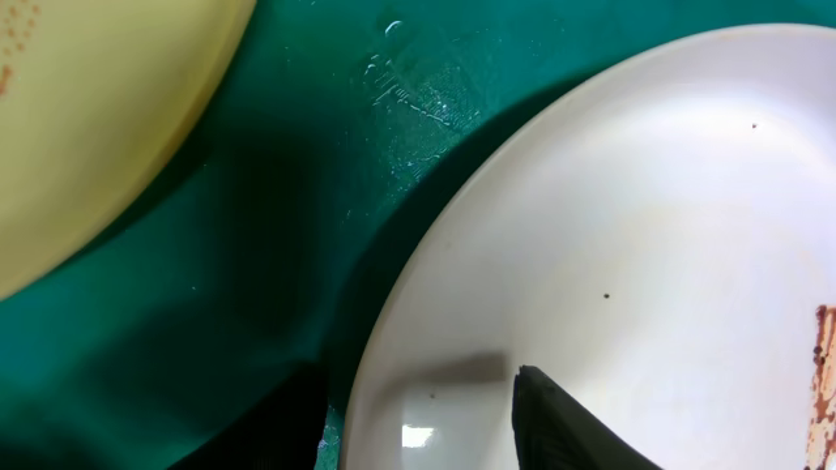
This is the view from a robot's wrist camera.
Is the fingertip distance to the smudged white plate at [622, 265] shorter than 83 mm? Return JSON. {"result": true}
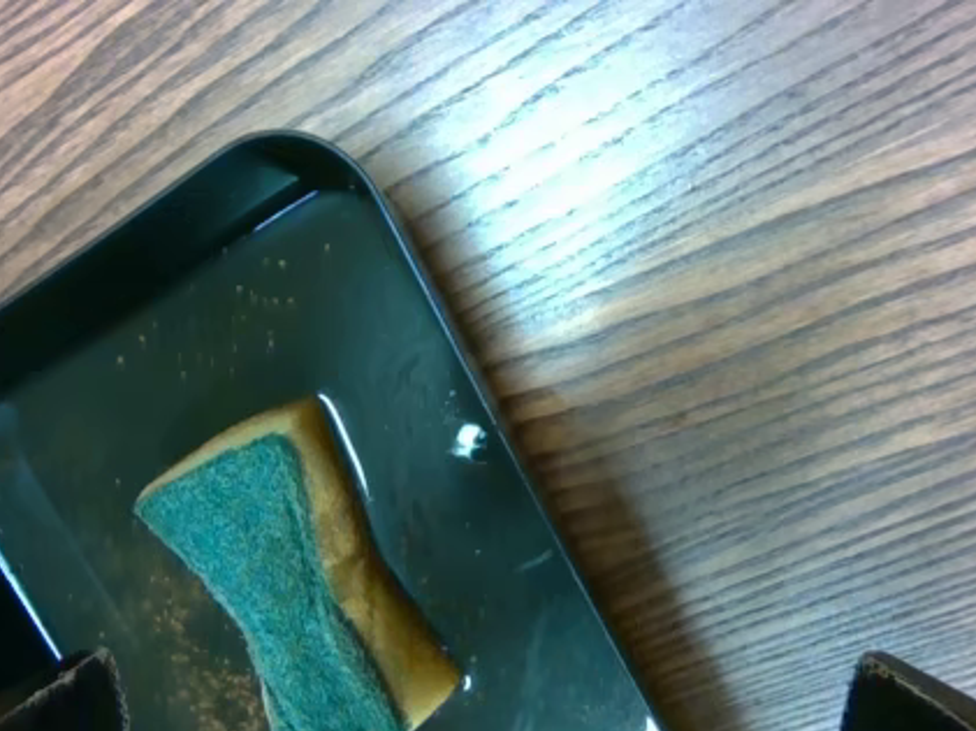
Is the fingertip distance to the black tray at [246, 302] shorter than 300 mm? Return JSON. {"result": true}
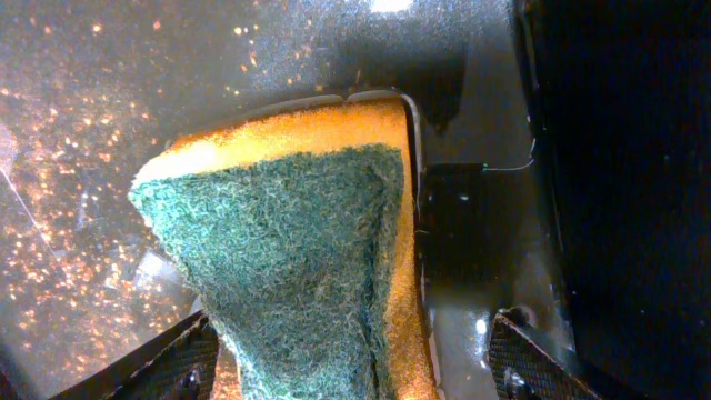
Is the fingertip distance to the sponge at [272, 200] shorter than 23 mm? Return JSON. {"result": false}
